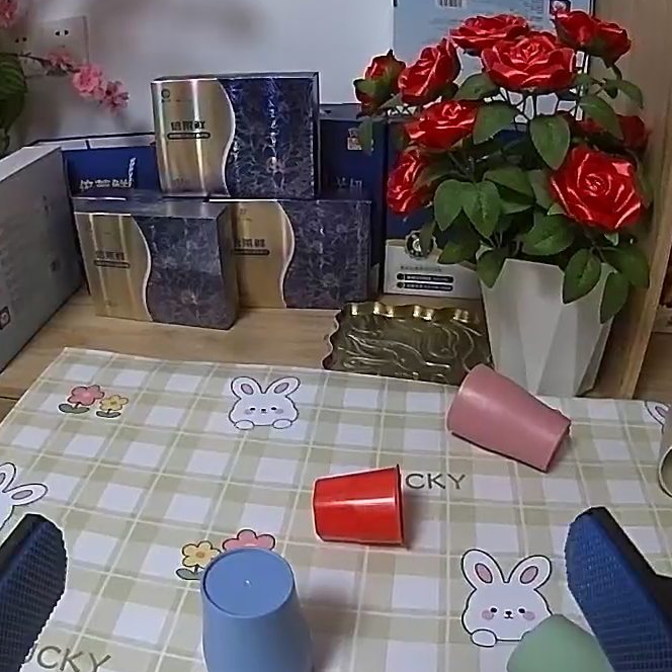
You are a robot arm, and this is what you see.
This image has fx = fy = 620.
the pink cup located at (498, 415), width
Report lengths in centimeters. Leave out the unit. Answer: 6.3
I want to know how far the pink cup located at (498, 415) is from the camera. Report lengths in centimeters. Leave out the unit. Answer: 54.6
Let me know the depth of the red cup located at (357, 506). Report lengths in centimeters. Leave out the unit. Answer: 45.6
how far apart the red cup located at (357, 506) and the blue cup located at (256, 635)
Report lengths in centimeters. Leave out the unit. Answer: 15.9
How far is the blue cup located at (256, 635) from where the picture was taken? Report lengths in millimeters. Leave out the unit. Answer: 316
